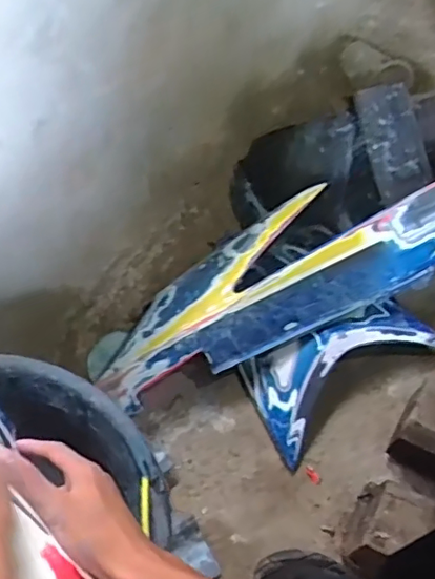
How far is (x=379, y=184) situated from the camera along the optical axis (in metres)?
0.879

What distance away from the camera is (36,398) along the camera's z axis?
574mm

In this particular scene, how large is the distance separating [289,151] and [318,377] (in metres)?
0.336

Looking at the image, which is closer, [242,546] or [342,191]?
[242,546]

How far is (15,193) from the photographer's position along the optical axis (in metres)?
0.648

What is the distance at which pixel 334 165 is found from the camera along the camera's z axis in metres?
0.917

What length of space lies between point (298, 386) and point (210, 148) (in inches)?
15.36

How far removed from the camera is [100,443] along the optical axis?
1.848 feet

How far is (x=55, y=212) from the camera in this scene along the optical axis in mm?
731

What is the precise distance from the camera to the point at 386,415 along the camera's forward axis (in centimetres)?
79.9

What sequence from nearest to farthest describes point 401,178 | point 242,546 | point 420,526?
point 420,526 < point 242,546 < point 401,178

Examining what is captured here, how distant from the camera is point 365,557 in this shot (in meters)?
0.659

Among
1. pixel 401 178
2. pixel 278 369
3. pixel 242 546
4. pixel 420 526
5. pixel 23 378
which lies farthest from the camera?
pixel 401 178

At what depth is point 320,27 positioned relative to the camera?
1.100m

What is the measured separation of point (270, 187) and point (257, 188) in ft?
0.064

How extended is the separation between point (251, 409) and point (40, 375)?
33.1 centimetres

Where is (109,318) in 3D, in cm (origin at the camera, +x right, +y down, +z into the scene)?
(-15.0, 4.2, 83.9)

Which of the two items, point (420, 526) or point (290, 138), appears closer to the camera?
point (420, 526)

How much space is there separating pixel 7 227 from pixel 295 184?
1.395 feet

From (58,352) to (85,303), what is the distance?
79 millimetres

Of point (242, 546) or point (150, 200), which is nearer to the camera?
point (242, 546)

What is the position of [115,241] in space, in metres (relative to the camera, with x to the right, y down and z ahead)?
(-0.144, -0.065, 0.864)

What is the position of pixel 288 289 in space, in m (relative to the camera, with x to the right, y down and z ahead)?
(0.086, 0.003, 0.763)
